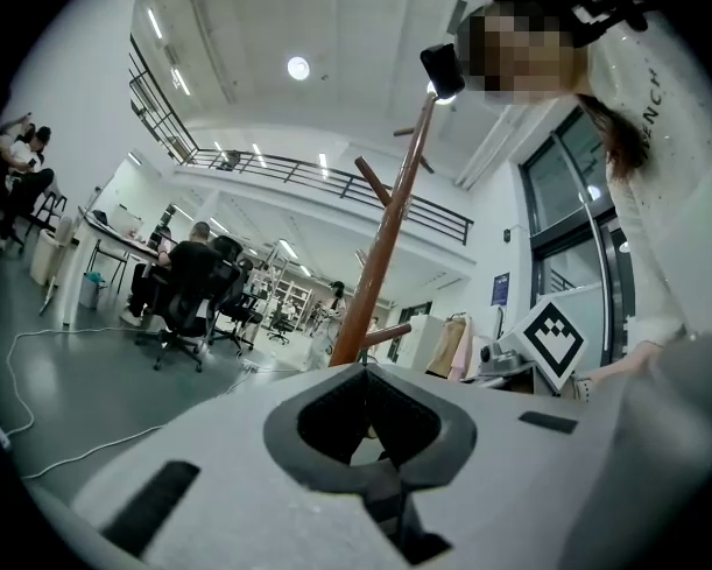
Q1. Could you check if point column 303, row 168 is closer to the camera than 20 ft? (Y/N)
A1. Y

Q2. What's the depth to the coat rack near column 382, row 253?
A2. 0.8 ft

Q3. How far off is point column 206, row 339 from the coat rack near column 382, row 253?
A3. 9.0 ft

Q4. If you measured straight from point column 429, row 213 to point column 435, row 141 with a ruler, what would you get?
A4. 6.1 ft

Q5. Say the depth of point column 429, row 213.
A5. 10.9 ft

